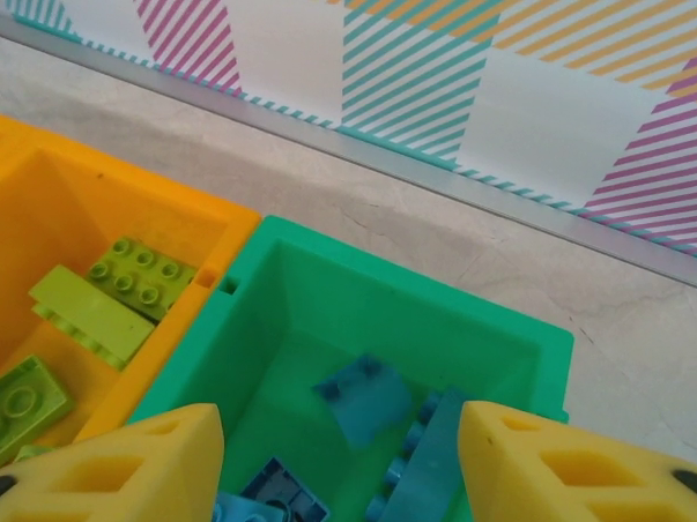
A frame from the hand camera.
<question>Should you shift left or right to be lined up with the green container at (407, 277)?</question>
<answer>right</answer>
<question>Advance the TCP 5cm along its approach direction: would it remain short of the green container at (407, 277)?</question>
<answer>yes</answer>
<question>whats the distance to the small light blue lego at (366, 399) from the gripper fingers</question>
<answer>10.6cm</answer>
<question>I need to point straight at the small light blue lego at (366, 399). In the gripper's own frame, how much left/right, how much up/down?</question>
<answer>1.3cm to the right, 6.8cm down</answer>
